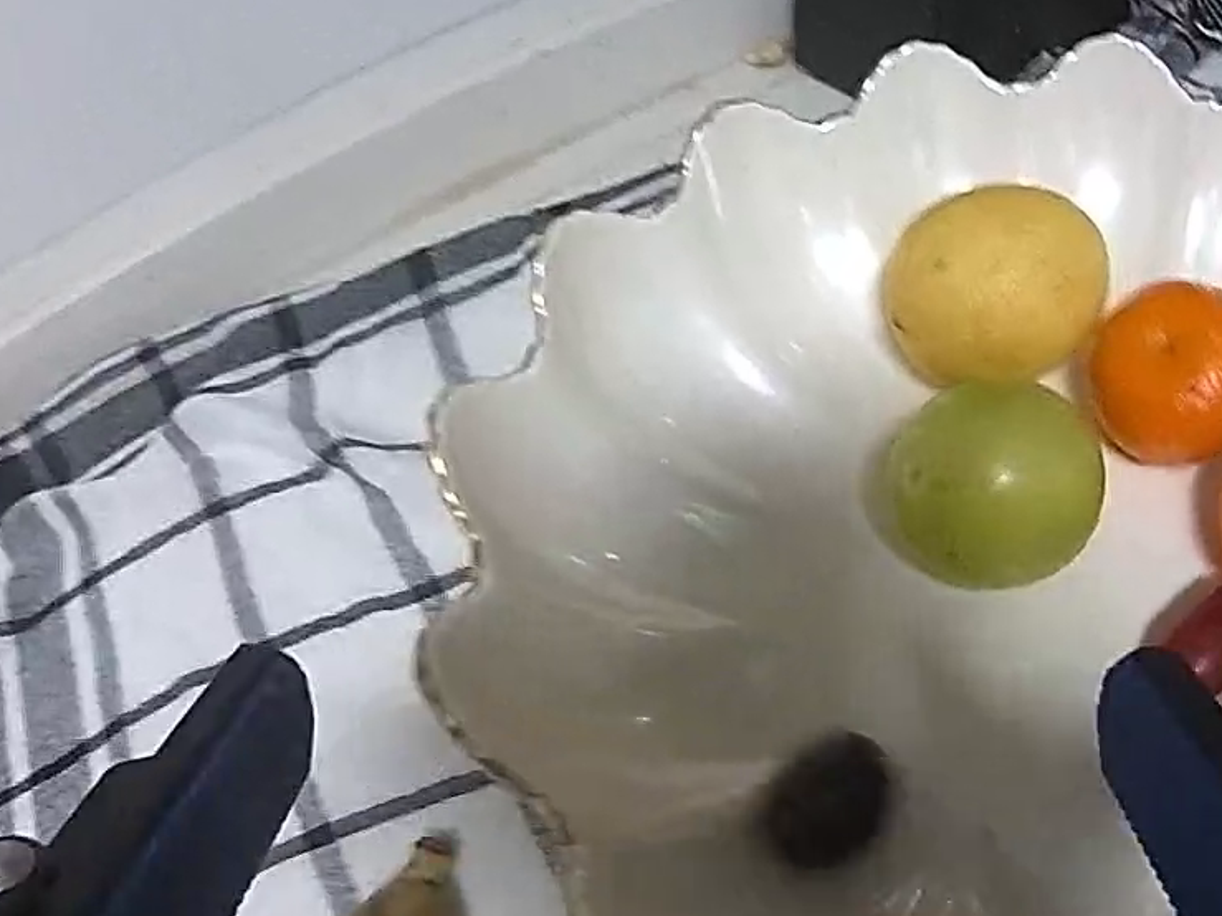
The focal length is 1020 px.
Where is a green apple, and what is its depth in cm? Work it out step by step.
Location: (994, 483)
Edges: (985, 382), (985, 591)
Apparent size = 591 − 382 = 209 px
Actual size ≈ 4.6 cm
Depth = focal length × actual size ÷ apparent size = 1020 × 4.6 ÷ 209 = 22.4 cm
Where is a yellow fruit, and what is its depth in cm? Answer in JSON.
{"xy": [994, 280], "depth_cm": 24.3}
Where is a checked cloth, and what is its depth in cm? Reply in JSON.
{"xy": [90, 475], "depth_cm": 31.8}
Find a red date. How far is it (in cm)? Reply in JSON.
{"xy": [1209, 632], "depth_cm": 19.8}
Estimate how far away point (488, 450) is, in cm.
22.2
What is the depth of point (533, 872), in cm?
21.2
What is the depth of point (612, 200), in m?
0.37
